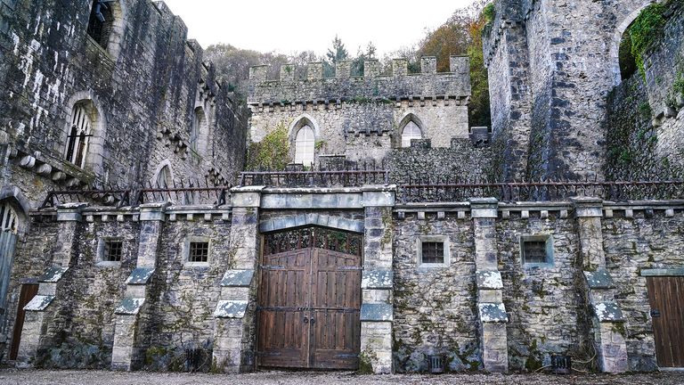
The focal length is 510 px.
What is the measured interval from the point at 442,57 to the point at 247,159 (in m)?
17.8

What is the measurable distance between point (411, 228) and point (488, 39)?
14679 millimetres

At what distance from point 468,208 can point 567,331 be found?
347cm

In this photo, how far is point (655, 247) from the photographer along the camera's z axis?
11.6 meters

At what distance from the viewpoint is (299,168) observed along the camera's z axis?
60.8ft

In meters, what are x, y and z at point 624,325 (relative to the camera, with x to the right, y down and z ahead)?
(6.03, 2.84, 10.88)

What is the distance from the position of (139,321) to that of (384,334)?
228 inches

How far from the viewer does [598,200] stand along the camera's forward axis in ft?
38.1

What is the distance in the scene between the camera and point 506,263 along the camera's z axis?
11.9 metres

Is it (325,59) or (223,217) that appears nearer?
(223,217)

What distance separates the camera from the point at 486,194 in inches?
750

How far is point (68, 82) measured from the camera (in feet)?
48.8

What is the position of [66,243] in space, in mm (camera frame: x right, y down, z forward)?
(-7056, 1311, 13062)

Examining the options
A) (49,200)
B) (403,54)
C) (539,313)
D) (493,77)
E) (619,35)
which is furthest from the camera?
(403,54)

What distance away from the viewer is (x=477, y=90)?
32.0m

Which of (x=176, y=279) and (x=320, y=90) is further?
(x=320, y=90)

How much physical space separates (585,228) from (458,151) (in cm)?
1034

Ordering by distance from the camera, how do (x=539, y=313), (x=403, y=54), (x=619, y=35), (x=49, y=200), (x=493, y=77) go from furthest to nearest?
(x=403, y=54) → (x=493, y=77) → (x=619, y=35) → (x=49, y=200) → (x=539, y=313)

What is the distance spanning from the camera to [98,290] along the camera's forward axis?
12.9 meters

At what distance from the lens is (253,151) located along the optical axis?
26.4 meters

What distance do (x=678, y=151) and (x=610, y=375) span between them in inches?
241

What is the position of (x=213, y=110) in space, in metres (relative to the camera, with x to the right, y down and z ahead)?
(-6.47, -4.14, 25.66)
